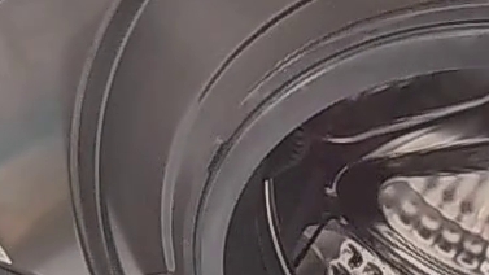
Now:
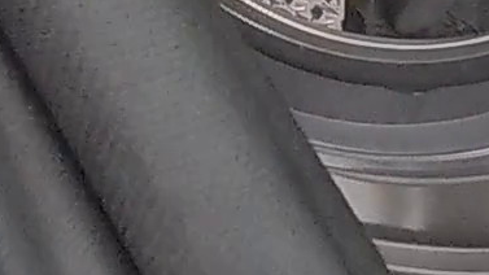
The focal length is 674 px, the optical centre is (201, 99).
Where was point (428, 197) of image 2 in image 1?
out of view
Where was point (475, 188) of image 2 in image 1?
out of view
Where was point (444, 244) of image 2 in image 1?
out of view
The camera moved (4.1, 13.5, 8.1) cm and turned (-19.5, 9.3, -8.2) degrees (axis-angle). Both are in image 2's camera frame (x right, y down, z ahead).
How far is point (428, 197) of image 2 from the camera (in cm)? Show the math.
Match in image 1: out of view, so can't triangulate
Estimated depth ≈ 31.5 cm
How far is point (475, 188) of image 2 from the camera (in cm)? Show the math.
Match in image 1: out of view, so can't triangulate
Estimated depth ≈ 29.8 cm
